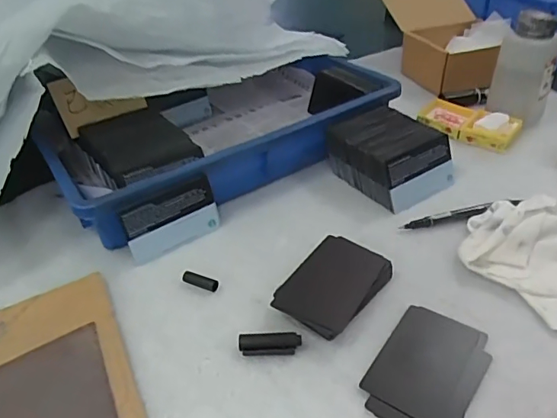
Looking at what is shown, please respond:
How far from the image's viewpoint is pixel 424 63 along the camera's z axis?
717 mm

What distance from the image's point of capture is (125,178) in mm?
461

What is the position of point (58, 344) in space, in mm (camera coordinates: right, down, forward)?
(-162, 99, 363)

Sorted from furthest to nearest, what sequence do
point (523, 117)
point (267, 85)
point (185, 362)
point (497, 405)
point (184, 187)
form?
point (267, 85) > point (523, 117) > point (184, 187) > point (185, 362) > point (497, 405)

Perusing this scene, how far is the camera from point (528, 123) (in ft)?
1.853

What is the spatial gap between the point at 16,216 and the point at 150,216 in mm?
161

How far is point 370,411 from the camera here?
0.317 m

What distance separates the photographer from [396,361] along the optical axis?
34.7cm

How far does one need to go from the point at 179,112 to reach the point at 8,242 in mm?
269

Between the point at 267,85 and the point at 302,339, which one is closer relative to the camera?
the point at 302,339

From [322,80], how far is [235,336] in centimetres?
35.2

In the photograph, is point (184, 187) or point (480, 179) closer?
point (184, 187)

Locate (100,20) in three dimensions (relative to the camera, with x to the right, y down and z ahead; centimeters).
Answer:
(-16.4, -17.5, 45.8)

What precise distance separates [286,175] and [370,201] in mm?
95

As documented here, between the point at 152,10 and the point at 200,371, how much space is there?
0.364 metres

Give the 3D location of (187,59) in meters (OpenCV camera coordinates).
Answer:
(-0.099, -0.161, 0.535)

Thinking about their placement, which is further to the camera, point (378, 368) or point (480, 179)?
point (480, 179)

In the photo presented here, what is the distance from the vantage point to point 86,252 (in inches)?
17.60

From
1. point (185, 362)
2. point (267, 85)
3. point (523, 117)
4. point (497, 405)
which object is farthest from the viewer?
point (267, 85)

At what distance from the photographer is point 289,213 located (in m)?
0.479

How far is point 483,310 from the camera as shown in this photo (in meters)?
0.376

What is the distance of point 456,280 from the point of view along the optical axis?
40.2 centimetres

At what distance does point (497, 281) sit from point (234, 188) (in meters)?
0.251
